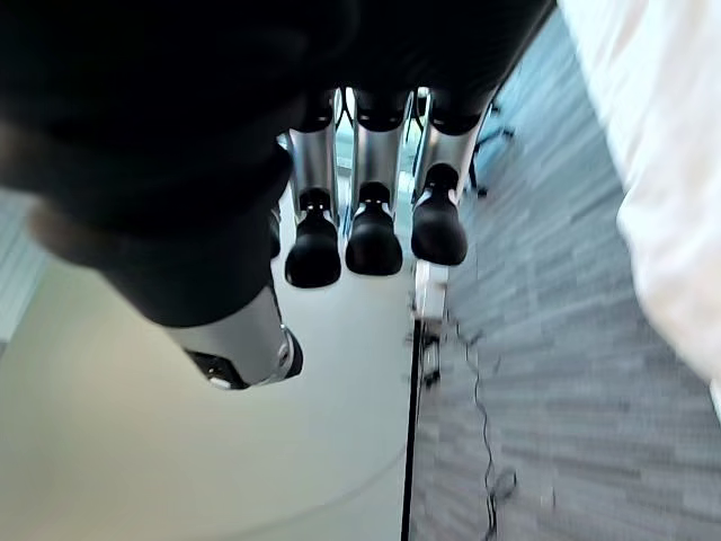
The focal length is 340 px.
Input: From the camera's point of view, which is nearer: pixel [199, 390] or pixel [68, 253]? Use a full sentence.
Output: Out of pixel [199, 390] and pixel [68, 253], closest to the camera is pixel [68, 253].
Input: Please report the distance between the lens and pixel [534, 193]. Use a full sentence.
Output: From the lens, pixel [534, 193] is about 175.2 cm away.
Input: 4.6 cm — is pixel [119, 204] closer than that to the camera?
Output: no
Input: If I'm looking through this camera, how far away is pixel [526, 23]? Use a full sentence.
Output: From the viewpoint of this photo, pixel [526, 23] is 8.9 cm away.
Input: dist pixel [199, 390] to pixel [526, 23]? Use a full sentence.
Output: In the real scene, pixel [199, 390] and pixel [526, 23] are separated by 270.2 cm, point to point.
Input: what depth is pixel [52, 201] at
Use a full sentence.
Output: From where the picture was taken, pixel [52, 201] is about 6.9 cm away.
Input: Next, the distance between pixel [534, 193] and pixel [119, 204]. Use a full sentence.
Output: The direct distance between pixel [534, 193] and pixel [119, 204] works out to 200.3 cm.
